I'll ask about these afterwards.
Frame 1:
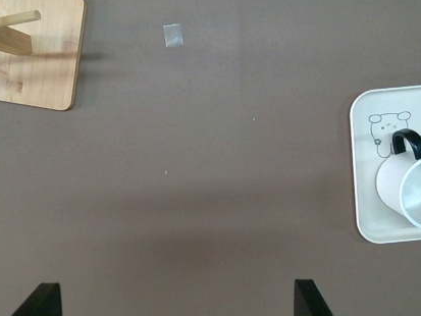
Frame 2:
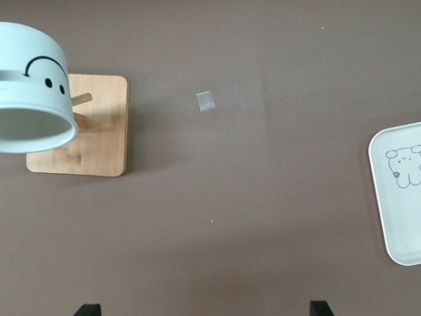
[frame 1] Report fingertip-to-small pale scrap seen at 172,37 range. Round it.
Straight-line range from the fingertips to the small pale scrap seen at 172,37: 44 centimetres.
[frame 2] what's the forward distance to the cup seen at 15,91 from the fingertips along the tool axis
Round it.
Along where the gripper points, the separation between its tips and the cup seen at 15,91 is 12 centimetres.
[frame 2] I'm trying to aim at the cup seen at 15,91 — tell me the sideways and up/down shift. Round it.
Getting the TCP in line with the cup seen at 15,91 takes 16 centimetres left and 12 centimetres up.
